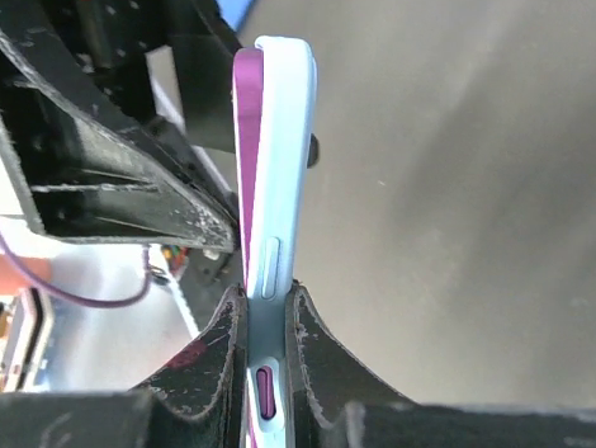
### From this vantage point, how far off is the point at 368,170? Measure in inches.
13.5

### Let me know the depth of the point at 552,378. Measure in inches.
9.5

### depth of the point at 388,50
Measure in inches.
13.5

